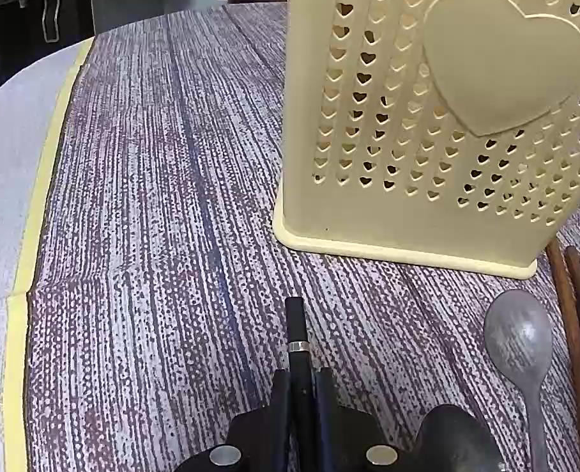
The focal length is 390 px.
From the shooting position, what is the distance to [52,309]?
5.40 inches

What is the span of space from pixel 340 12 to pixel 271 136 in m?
0.135

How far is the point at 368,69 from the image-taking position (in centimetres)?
10.7

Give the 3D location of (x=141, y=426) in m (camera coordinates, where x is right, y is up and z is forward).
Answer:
(-0.049, -0.061, 0.110)

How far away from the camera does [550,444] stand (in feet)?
0.359

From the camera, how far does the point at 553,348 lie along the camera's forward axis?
0.459 feet

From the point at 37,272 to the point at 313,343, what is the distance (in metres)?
0.126

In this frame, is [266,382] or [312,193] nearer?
[266,382]

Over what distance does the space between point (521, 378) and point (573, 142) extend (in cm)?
9.2

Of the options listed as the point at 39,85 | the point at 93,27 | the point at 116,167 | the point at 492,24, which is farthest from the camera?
the point at 93,27

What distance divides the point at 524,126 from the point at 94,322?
172 mm

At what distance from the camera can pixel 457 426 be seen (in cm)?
9.9

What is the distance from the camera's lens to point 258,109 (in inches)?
9.82

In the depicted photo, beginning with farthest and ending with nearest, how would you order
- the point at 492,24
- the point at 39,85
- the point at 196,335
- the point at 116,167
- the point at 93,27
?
the point at 93,27 > the point at 39,85 > the point at 116,167 > the point at 196,335 > the point at 492,24

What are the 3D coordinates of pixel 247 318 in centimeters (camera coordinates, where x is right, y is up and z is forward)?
(-1.6, -3.0, 14.3)

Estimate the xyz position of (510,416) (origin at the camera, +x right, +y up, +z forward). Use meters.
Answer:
(0.083, -0.066, 0.118)

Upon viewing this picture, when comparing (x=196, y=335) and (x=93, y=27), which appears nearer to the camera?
(x=196, y=335)

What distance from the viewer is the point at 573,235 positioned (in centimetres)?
19.4

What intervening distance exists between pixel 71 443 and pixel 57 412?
13 millimetres

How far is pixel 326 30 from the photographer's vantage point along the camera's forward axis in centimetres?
10.0

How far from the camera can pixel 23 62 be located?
0.649 meters

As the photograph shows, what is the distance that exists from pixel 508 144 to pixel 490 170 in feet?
0.042

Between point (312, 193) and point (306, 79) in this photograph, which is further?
point (312, 193)
